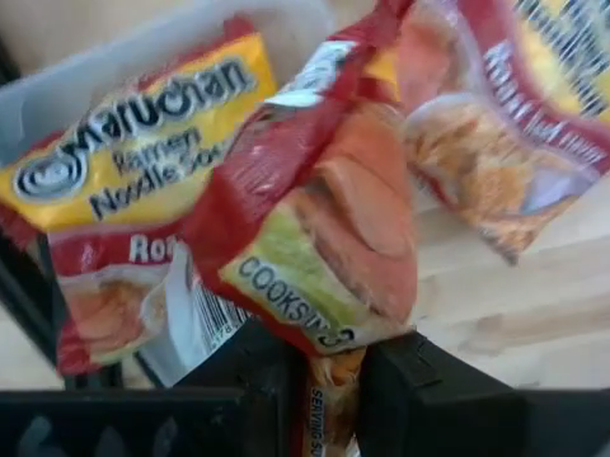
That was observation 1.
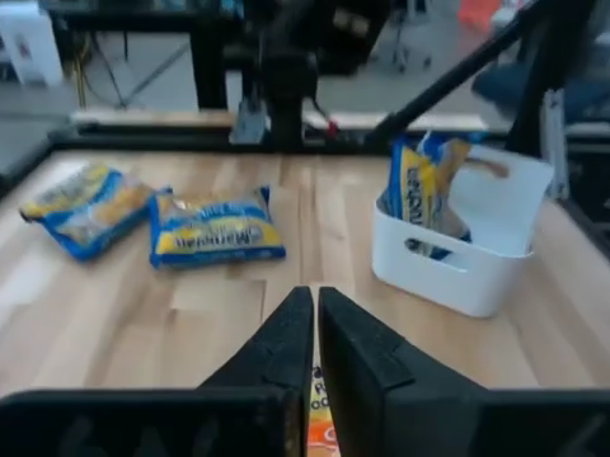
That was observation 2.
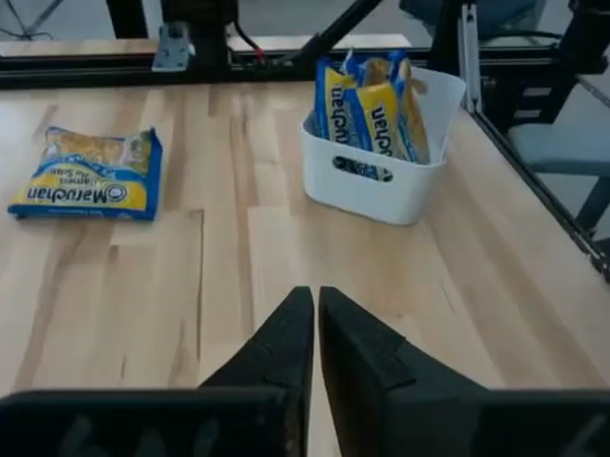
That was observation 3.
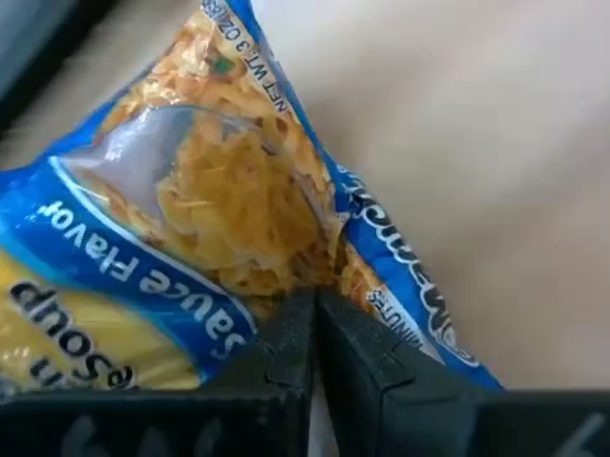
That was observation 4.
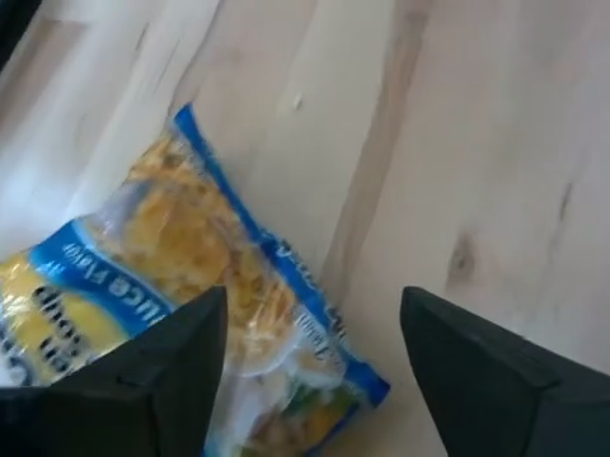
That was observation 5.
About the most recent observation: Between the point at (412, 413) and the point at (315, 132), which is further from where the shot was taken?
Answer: The point at (315, 132).
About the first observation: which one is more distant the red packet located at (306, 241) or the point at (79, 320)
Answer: The point at (79, 320).
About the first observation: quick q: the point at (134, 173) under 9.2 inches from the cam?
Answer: Yes.
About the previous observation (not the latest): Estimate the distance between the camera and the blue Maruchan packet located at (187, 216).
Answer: About 3.3 inches.
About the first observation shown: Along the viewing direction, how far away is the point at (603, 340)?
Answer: About 12.3 inches.
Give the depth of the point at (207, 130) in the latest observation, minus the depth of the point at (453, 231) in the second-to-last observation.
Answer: 3.4 inches.
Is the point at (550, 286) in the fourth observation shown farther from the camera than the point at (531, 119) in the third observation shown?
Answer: No.
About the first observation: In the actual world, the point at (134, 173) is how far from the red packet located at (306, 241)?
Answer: About 4.3 inches.
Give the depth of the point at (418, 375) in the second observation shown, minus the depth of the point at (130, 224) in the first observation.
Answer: -3.9 inches.
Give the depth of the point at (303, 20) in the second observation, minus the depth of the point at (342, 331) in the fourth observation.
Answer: 8.4 inches.
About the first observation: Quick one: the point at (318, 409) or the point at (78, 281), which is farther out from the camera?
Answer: The point at (78, 281).
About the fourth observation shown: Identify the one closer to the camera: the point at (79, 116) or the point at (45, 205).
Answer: The point at (45, 205).
